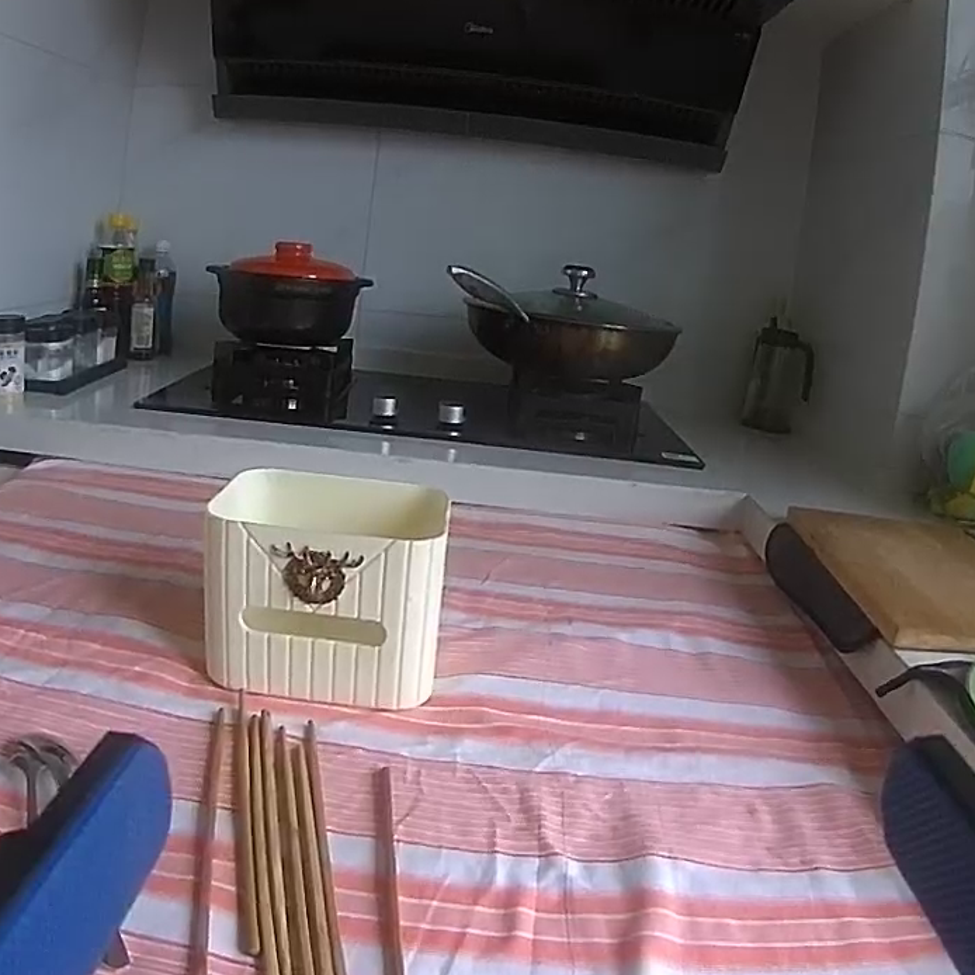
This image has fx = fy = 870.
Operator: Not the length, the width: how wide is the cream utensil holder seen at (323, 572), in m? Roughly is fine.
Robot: 0.16
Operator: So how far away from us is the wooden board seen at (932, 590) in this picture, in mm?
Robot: 694
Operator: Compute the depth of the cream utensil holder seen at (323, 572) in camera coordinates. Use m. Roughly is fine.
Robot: 0.54
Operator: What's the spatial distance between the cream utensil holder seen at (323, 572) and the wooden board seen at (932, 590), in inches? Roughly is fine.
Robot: 20
